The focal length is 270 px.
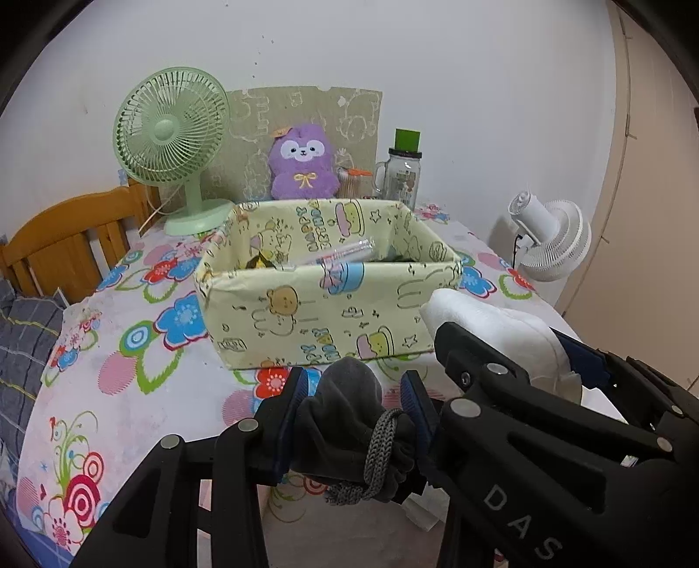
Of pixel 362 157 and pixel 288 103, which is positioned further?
pixel 362 157

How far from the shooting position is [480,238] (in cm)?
81.6

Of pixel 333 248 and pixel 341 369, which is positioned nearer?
pixel 341 369

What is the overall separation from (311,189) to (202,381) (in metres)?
0.41

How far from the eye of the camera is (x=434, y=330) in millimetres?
127

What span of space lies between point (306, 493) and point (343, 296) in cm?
13.7

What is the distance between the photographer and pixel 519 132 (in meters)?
0.59

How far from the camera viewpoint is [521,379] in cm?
6.6

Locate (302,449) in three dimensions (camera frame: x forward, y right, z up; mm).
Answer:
(79, -16, -48)

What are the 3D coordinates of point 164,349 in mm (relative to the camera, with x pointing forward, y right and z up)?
(223, -192, -45)

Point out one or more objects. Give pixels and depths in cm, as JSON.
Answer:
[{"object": "dark grey drawstring pouch", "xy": [350, 420], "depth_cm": 8.2}, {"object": "yellow cartoon-print box", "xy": [323, 315], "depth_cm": 18.7}, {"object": "green desk fan", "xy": [173, 153], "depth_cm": 30.7}, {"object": "purple plush toy", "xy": [302, 162], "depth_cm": 47.3}, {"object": "green lid", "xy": [408, 140], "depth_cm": 46.3}]

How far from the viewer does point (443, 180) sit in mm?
668

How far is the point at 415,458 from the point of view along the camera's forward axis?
0.244ft

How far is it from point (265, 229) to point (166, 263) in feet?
0.69

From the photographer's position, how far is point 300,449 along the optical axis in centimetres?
7.9

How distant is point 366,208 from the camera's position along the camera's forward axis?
295 millimetres

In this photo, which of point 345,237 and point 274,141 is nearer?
point 345,237

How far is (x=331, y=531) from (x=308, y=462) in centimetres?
9.9
